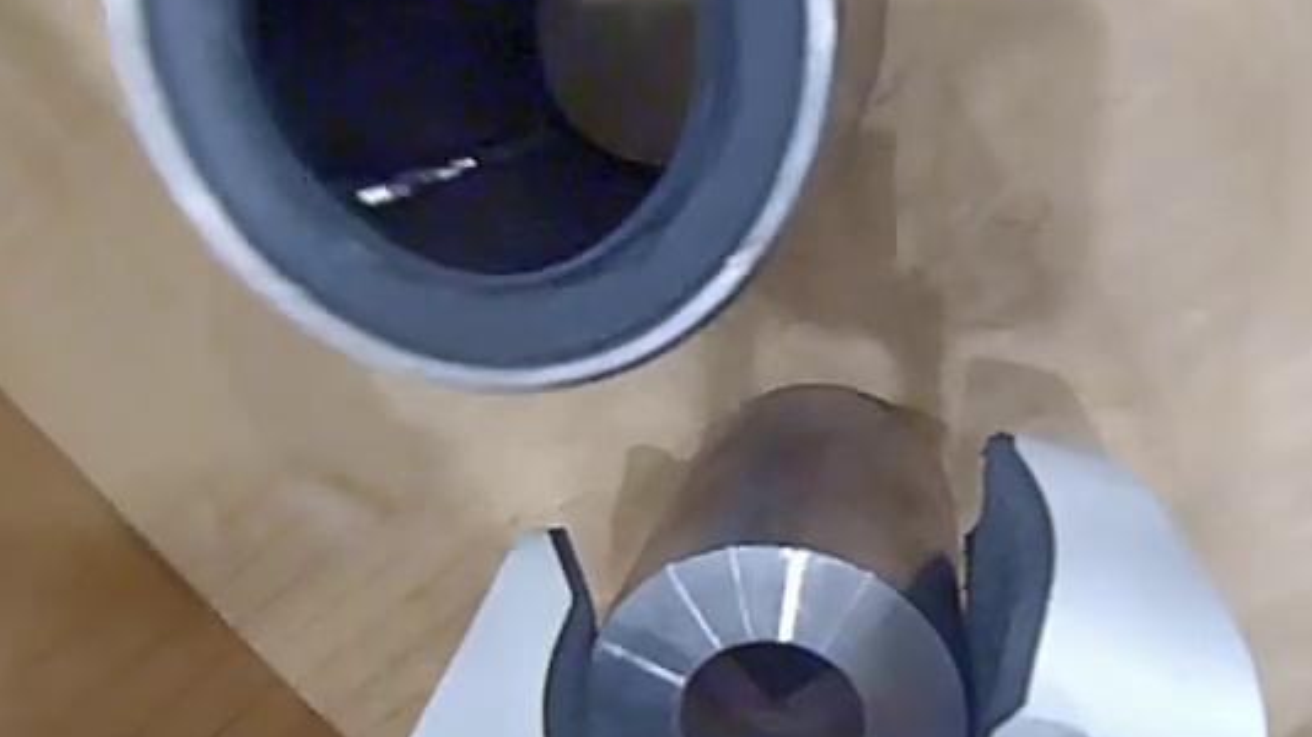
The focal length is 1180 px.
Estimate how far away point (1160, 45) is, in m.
0.133
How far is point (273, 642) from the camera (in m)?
0.182
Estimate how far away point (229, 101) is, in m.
0.081
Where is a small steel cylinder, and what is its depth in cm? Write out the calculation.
Location: (775, 701)
Opposite edges: (598, 645), (957, 624)
Span in pixels = sqrt((957 - 598)^2 + (645 - 624)^2) = 360 px
Physical span ≈ 3.2 cm
Distance = focal length * physical span / span in pixels = 1180 * 3.2 / 360 = 10.5 cm
